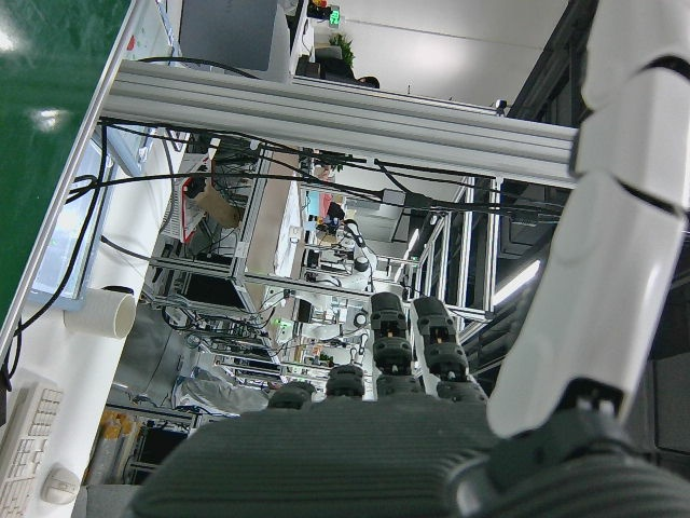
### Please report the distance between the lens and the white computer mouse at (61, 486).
929 mm

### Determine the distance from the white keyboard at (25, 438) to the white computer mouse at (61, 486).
194 mm

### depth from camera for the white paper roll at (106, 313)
891 mm

